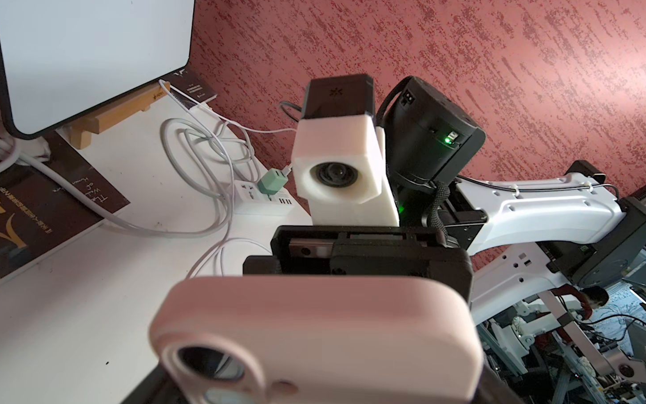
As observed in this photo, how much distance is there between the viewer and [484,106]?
657 millimetres

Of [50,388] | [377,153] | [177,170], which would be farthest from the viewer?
[177,170]

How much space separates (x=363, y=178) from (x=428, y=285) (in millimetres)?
65

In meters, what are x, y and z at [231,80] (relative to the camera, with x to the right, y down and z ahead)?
(-0.228, -0.284, 0.727)

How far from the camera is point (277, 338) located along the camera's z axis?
0.209ft

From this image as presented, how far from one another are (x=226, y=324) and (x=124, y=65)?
0.45 metres

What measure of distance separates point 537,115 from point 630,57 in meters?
0.18

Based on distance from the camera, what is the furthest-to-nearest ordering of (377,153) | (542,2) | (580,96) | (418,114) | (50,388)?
1. (580,96)
2. (542,2)
3. (50,388)
4. (418,114)
5. (377,153)

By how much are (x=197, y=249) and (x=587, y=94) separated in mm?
800

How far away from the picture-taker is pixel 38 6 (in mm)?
245

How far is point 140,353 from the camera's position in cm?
29.9

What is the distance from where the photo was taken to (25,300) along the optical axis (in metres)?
0.26

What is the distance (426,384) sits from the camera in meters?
0.07

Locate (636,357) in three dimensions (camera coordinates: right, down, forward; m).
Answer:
(0.665, 0.306, 0.664)

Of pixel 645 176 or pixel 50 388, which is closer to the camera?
pixel 50 388

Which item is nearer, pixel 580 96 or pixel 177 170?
pixel 177 170

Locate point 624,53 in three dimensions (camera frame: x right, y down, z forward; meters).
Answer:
(0.594, -0.275, 0.580)

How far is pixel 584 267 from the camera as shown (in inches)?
13.82

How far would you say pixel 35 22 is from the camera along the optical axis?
246mm

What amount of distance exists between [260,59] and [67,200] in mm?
511

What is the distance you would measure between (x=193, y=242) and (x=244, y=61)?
464 mm

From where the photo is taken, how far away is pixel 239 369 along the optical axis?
0.07 meters

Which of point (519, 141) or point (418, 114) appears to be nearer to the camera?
point (418, 114)
